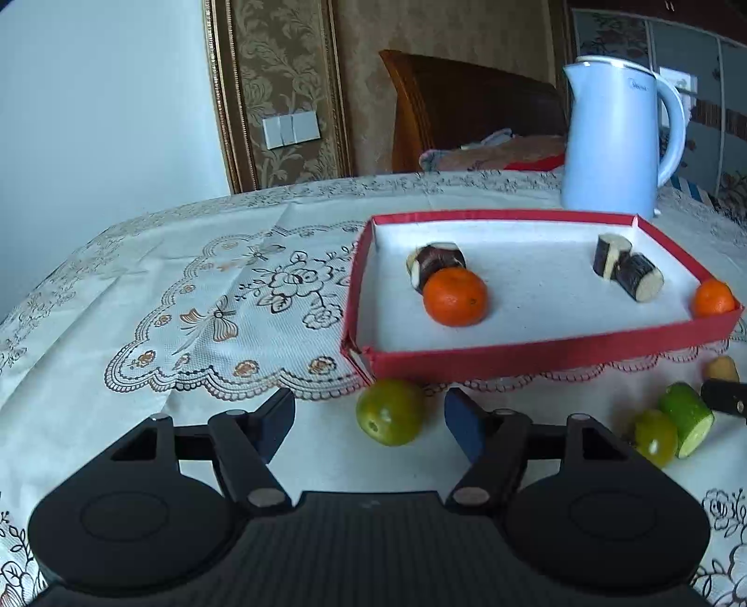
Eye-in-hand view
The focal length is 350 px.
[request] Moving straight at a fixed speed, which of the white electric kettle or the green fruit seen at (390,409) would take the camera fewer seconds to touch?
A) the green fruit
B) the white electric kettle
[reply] A)
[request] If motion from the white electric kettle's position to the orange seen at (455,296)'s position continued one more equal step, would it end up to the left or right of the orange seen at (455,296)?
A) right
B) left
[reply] B)
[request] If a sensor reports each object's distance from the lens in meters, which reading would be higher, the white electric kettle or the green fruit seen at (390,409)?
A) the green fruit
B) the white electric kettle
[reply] B)
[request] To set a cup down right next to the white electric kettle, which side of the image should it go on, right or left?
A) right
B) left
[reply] A)
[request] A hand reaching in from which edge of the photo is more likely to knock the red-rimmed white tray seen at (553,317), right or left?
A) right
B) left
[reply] A)
